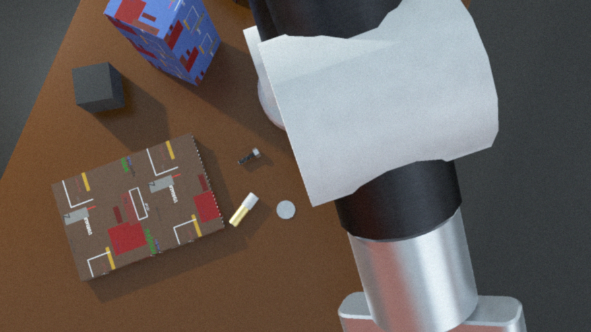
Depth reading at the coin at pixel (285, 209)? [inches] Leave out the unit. 33.3
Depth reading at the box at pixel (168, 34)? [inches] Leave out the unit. 27.5
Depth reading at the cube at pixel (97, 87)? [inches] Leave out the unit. 32.8
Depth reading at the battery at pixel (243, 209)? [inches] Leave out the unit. 33.0
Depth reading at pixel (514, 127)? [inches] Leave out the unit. 62.1
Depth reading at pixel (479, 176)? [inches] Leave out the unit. 61.6
